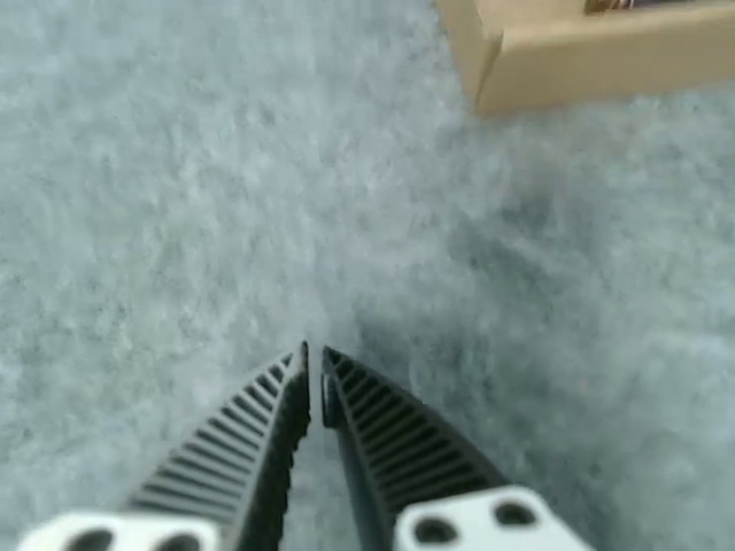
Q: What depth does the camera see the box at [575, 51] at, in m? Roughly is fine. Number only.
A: 0.16
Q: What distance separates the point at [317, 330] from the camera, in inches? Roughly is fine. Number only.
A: 6
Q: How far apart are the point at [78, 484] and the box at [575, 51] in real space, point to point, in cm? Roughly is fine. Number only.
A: 20
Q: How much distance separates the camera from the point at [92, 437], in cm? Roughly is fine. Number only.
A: 16
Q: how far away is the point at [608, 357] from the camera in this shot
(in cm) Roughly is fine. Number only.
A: 15
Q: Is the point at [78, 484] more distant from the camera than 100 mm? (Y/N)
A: Y
